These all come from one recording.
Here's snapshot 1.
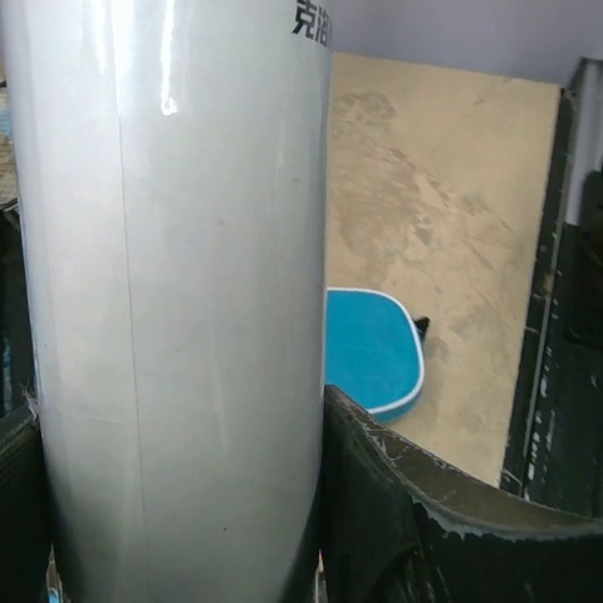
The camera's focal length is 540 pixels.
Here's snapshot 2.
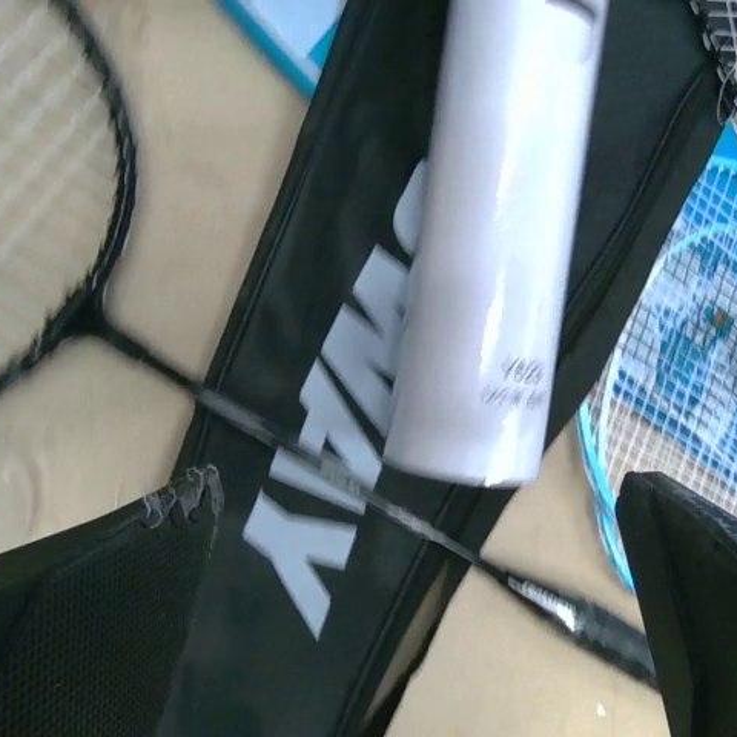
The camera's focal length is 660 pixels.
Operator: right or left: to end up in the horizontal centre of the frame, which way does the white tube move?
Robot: left
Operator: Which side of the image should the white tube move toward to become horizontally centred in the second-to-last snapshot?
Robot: right
